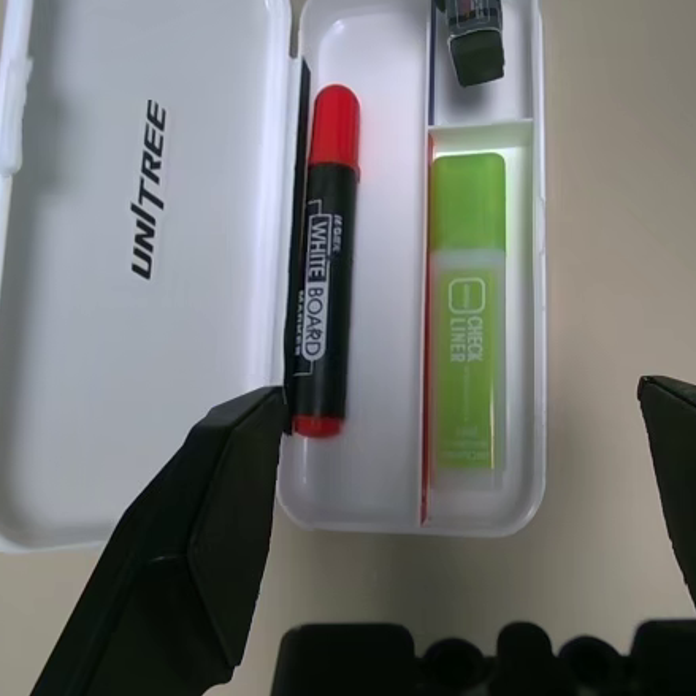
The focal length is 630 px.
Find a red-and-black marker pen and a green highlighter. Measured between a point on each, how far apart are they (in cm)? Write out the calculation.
Red-and-black marker pen: at (322, 311), depth ≈ 20.6 cm
Green highlighter: at (470, 181), depth ≈ 21.2 cm
Gap across the image ≈ 6.6 cm
Depth gap = 21.2 - 20.6 = 0.6 cm
Straight-line distance = sqrt(gap across the image^2 + depth gap^2) = sqrt(6.6^2 + 0.6^2) = 6.6 cm
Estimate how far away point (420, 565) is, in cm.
20.3
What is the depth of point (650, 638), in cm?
6.3
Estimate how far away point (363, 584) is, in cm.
20.5
